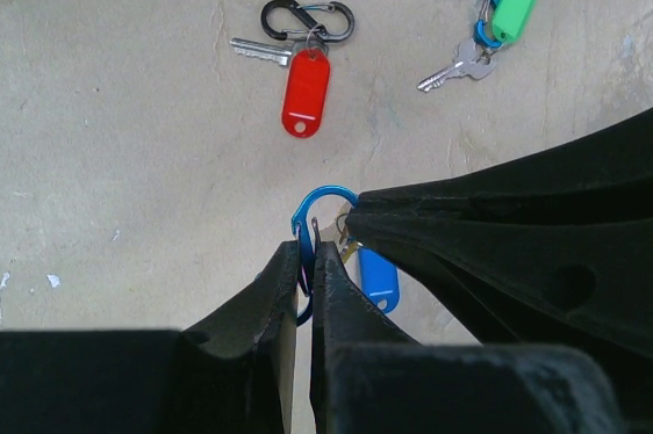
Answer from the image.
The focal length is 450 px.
If you read the image row by row starting at the bottom edge, which of the red-tagged key at (301,108) or the black carabiner comes up first? Answer in JSON. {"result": "the red-tagged key"}
Sorting by position in the frame with the highest in the image listed first, which of the black carabiner or the red-tagged key at (301,108) comes first? Answer in JSON. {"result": "the black carabiner"}
Sorting the black carabiner and the green-tagged key at (512,9) by pixel x in descending order, which comes first, the black carabiner or the green-tagged key at (512,9)? Answer in JSON. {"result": "the green-tagged key"}
If I crop a thin strip at a time from the right side, which of the green-tagged key at (512,9) or the black carabiner stays in the picture longer? Answer in JSON. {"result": "the black carabiner"}
